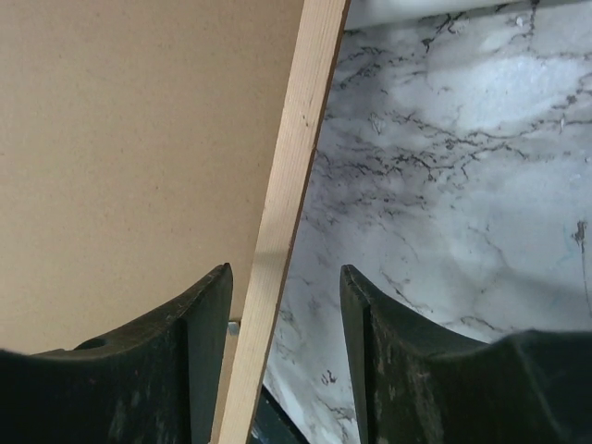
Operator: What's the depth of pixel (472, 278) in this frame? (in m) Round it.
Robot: 0.15
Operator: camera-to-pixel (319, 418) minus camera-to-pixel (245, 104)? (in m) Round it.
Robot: 0.14
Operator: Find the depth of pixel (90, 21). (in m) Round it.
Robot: 0.14
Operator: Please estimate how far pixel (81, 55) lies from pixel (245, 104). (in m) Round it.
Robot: 0.07
